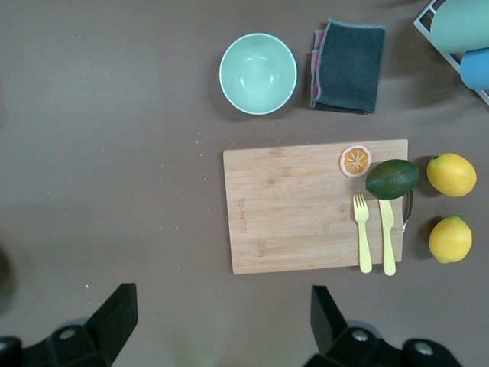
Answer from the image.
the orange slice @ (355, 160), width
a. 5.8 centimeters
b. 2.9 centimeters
a.
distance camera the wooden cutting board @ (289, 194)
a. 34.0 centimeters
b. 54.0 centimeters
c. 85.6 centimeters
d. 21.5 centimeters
b.
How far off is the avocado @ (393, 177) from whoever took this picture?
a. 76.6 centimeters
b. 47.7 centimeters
b.
